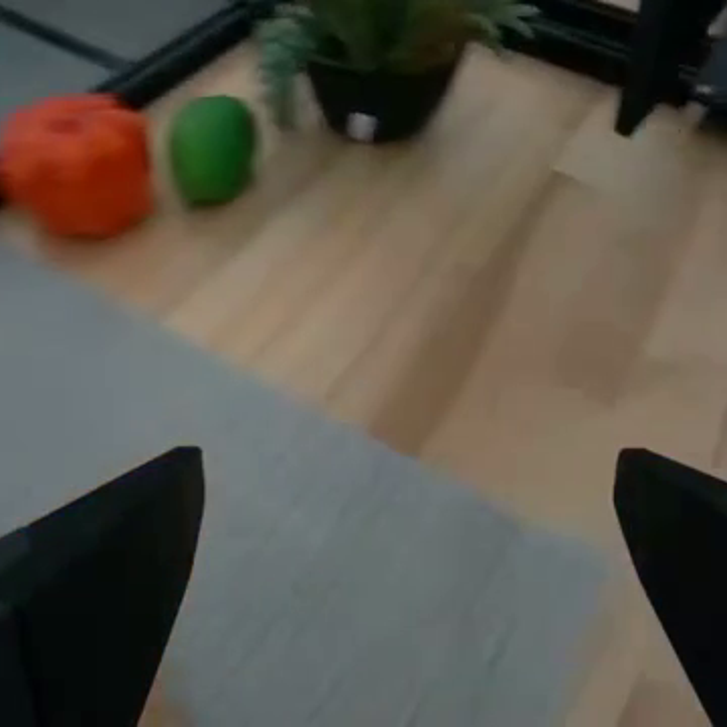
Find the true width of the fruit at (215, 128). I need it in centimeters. 5
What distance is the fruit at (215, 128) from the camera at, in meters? 0.35
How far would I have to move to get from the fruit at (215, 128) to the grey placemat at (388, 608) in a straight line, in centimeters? 26
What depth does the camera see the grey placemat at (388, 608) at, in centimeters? 25
